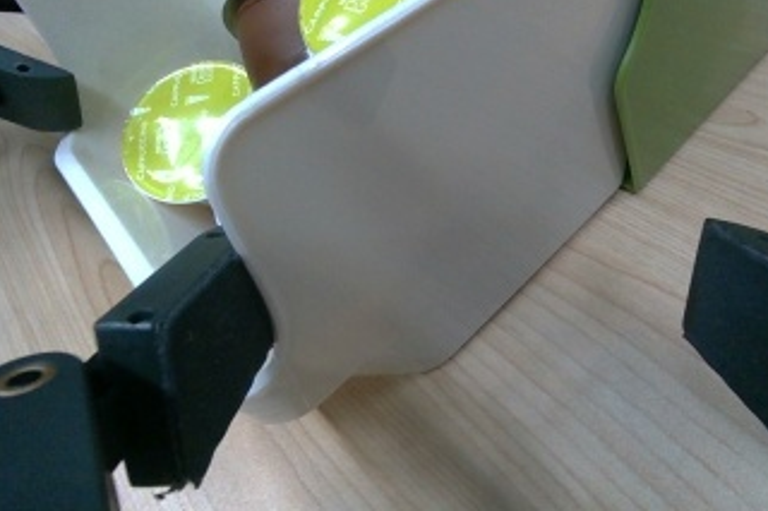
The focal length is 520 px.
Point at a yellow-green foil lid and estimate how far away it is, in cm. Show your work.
Location: (174, 125)
Edge pixels: (152, 194), (205, 63)
Size in the image = √((205 - 152)² + (194 - 63)²) = 141 px
True size ≈ 4.8 cm
Depth = focal length × true size / size in the image = 520 × 4.8 / 141 = 17.7 cm
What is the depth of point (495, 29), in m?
0.085
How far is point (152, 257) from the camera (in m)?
0.130
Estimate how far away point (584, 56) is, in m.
0.123
